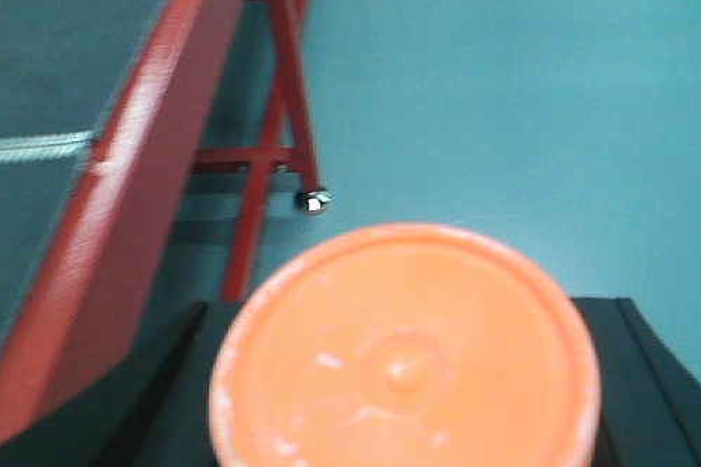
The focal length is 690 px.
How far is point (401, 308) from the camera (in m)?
0.096
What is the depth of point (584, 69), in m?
1.850
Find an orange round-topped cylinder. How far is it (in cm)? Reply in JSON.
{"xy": [405, 381], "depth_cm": 8.8}
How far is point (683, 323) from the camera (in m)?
1.276
